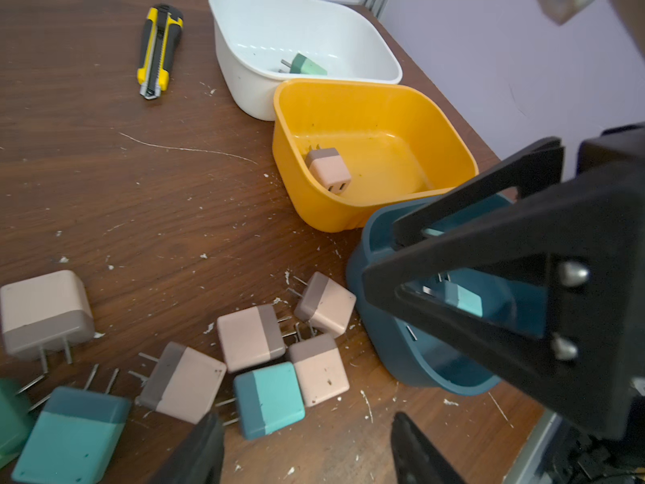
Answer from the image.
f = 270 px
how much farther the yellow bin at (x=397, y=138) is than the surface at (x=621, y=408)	36.2 cm
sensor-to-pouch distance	No pouch visible
